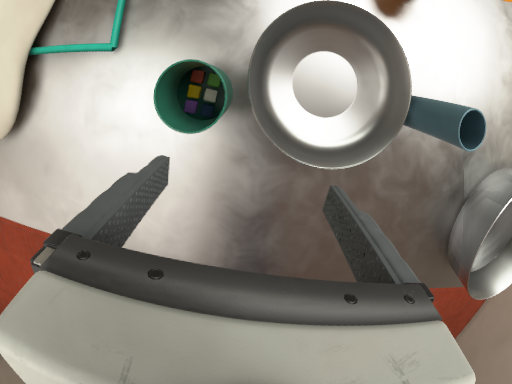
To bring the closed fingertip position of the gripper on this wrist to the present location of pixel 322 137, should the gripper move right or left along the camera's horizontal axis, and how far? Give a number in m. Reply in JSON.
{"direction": "right", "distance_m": 0.092}

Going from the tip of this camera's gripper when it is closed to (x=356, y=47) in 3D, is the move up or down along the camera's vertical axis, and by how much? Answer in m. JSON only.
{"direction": "up", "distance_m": 0.178}

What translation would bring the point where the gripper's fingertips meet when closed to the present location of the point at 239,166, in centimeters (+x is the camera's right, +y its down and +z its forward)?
(-1.7, -2.9, 15.5)

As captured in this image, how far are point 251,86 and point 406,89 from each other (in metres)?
0.190

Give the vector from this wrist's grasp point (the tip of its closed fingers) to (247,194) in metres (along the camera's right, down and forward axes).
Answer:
(-0.007, 0.010, 0.173)

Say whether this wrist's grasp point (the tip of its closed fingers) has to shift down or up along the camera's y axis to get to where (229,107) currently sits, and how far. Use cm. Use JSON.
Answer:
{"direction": "up", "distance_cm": 10.4}

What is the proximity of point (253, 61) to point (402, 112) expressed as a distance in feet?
0.627

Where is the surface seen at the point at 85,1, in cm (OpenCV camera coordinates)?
(-24.6, -27.5, 25.5)

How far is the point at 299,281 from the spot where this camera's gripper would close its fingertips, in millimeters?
136

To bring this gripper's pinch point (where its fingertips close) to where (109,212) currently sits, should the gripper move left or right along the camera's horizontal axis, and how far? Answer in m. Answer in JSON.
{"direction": "left", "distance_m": 0.063}

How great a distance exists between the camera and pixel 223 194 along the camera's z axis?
380 mm

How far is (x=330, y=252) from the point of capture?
1.397ft

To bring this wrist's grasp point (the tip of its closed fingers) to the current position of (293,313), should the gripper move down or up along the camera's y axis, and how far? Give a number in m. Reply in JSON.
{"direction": "down", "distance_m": 0.038}

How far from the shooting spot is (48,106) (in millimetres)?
314

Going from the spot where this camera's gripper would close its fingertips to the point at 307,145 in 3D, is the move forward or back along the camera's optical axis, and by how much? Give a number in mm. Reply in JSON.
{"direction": "forward", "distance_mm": 121}

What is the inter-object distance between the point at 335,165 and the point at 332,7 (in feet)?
0.622

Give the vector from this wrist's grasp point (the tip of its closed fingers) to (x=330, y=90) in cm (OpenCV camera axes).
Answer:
(10.2, -12.5, 10.8)

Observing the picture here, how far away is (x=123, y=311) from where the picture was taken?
0.173ft

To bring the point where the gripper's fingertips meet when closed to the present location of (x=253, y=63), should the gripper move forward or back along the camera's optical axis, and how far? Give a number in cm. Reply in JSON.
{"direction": "forward", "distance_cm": 5.5}

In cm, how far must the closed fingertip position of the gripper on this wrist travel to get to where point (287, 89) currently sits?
16.8
